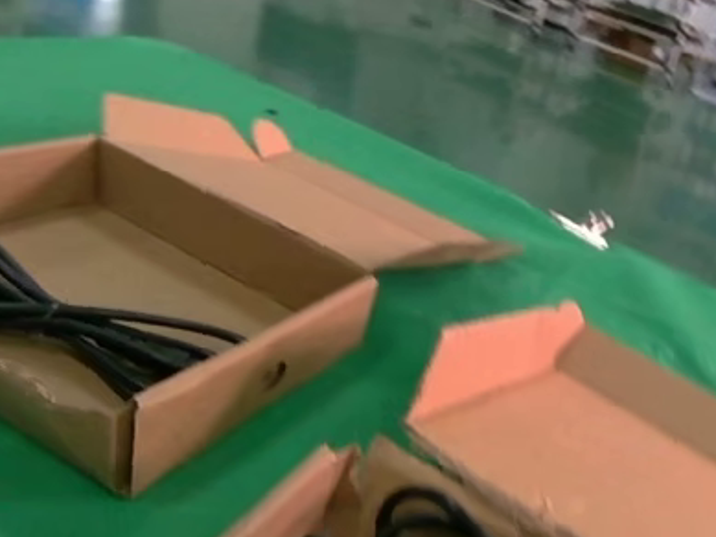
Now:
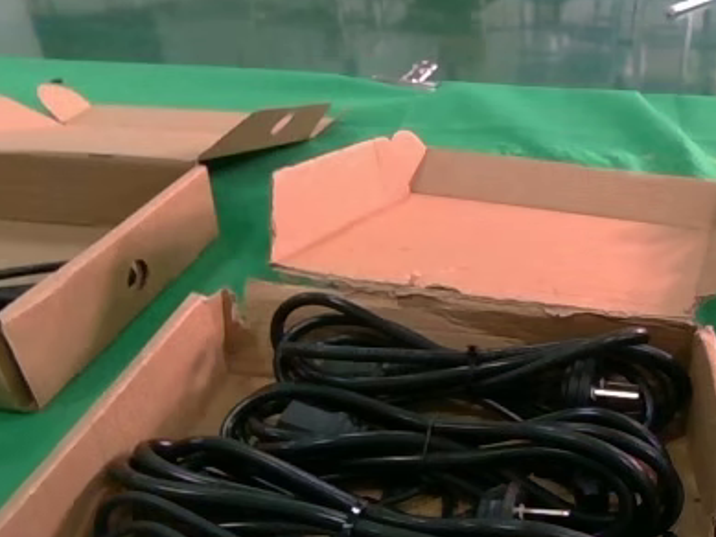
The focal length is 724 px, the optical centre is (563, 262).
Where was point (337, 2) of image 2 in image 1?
[519, 82]
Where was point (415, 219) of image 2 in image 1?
[553, 406]
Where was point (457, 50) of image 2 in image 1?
[607, 164]
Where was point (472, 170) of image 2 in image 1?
[624, 368]
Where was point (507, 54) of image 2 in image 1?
[656, 188]
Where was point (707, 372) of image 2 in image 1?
out of view
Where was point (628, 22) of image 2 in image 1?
out of view
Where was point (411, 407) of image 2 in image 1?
out of view
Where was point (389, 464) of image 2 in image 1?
out of view
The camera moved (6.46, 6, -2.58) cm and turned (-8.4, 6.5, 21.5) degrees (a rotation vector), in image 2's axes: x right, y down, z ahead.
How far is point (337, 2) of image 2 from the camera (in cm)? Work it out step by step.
Match in image 1: (519, 82)
Lens distortion: small
Without the rotation = (519, 82) rotated by (8.4, -6.5, -21.5) degrees = (345, 9)
Shift in x = 345 − 337 = 8 px, too small to triangulate
Estimated depth ≈ 346.2 cm
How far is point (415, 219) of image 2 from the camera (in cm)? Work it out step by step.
Match in image 1: (553, 406)
Lens distortion: small
Without the rotation = (553, 406) rotated by (8.4, -6.5, -21.5) degrees = (506, 310)
Shift in x = 506 − 415 = 91 px
Pixels from centre = 506 − 563 = -57 px
Depth = (focal length × move right − pixels from centre × move ahead) / shift = (724 × 6.46 − (-57) × (-2.58)) / 91 = (4677.04 − 147.06) / 91 = 4529.98 / 91 = 49.8 cm
